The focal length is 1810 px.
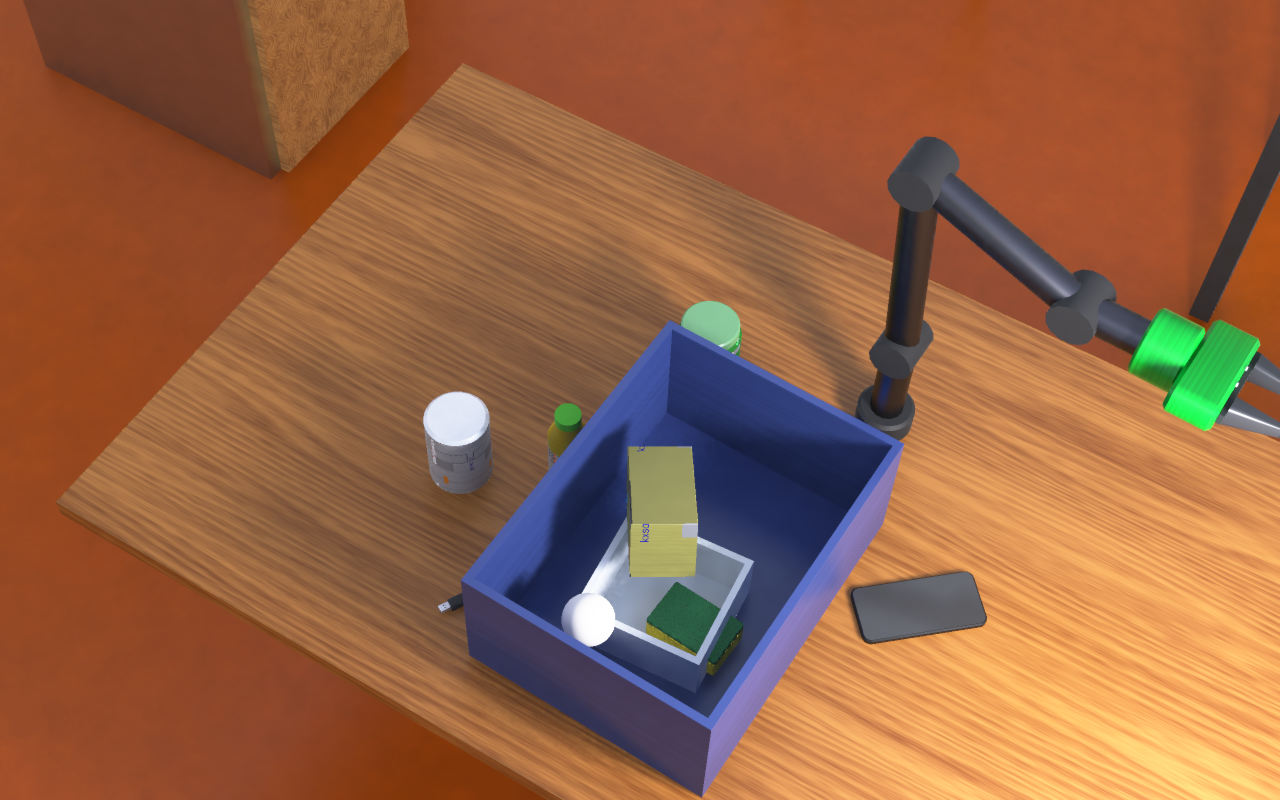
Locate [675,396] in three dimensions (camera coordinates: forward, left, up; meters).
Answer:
(2.135, -0.042, 0.004)

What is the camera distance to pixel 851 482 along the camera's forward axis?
2053 mm

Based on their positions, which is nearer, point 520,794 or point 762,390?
point 762,390

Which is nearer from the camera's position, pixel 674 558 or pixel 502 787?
pixel 674 558

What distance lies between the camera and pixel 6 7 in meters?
3.495

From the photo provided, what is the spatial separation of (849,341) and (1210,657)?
568 millimetres

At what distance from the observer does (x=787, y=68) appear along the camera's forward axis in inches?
136.09

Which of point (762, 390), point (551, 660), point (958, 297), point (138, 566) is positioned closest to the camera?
point (551, 660)

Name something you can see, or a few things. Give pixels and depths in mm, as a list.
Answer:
- can (458, 442): 2015 mm
- sponge (692, 625): 1972 mm

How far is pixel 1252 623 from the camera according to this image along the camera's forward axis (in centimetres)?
203.5

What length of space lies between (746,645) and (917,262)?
0.461 metres

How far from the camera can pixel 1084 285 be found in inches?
71.82

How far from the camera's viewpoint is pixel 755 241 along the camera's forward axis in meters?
2.331

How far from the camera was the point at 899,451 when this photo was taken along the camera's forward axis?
76.84 inches

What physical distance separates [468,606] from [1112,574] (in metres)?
0.740

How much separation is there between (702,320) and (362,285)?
45.3 centimetres

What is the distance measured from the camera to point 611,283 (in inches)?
90.01

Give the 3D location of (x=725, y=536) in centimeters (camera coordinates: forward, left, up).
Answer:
(207.8, -9.8, -15.7)
